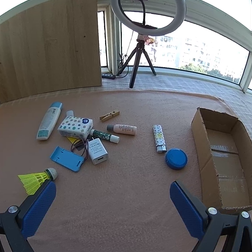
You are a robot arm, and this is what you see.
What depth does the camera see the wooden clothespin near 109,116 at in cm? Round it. 37
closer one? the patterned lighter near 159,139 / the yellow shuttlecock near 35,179 yellow shuttlecock
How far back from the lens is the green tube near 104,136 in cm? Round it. 31
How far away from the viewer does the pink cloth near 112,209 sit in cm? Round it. 20
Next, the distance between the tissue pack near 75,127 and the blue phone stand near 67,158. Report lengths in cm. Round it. 8
